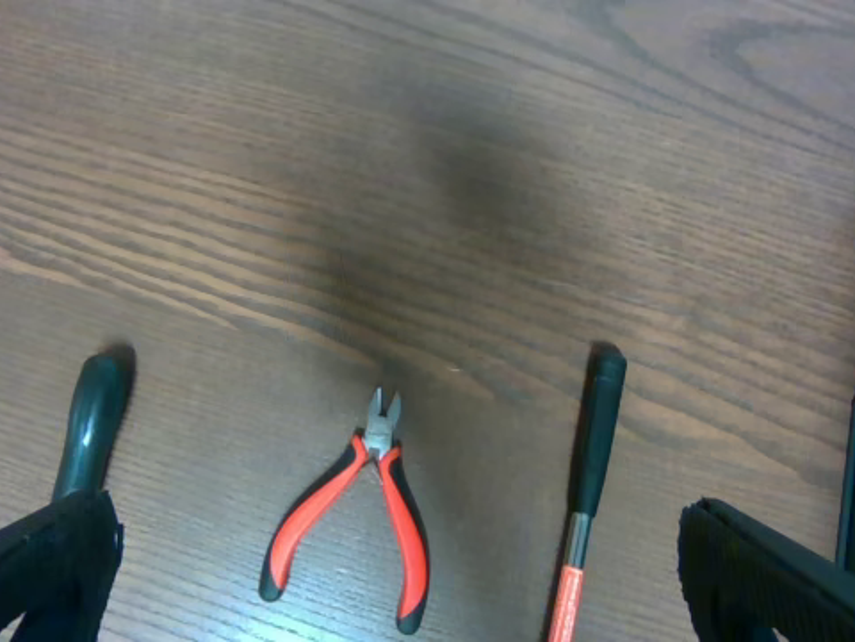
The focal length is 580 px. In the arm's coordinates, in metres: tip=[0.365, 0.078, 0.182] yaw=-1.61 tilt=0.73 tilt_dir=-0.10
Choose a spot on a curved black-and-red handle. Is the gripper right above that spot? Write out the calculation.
Curved black-and-red handle: at (319, 496)
Going straight down, the gripper lands at: (374, 498)
Error right in the image ≈ -0.026 m
Error up in the image ≈ 0.001 m
Image right, in the arm's axes = (cos(yaw), sin(yaw)) = (cos(-1.61), sin(-1.61)) = (-0.039, -0.999)
Image up, in the arm's axes = (-sin(yaw), cos(yaw)) = (0.999, -0.039)
Move = error right × image right + error up × image up = -0.026 × (-0.039, -0.999) + 0.001 × (0.999, -0.039) = (0.002, 0.026) m
Goal = tip + move = (0.365, 0.078) + (0.002, 0.026) = (0.367, 0.104) m
Distance to move = √(0.002² + 0.026²) = 0.026 m
Lined up (within 0.02 m)? 0.026 ≥ 0.02, so no
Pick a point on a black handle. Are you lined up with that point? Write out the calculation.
Black handle: at (105, 377)
Going straight down, the gripper lands at: (374, 498)
Error right in the image ≈ -0.127 m
Error up in the image ≈ 0.052 m
Image right, in the arm's axes = (cos(yaw), sin(yaw)) = (cos(-1.61), sin(-1.61)) = (-0.039, -0.999)
Image up, in the arm's axes = (-sin(yaw), cos(yaw)) = (0.999, -0.039)
Move = error right × image right + error up × image up = -0.127 × (-0.039, -0.999) + 0.052 × (0.999, -0.039) = (0.057, 0.125) m
Goal = tip + move = (0.365, 0.078) + (0.057, 0.125) = (0.422, 0.203) m
Distance to move = √(0.057² + 0.125²) = 0.137 m
Lined up (within 0.02 m)? 0.137 ≥ 0.02, so no
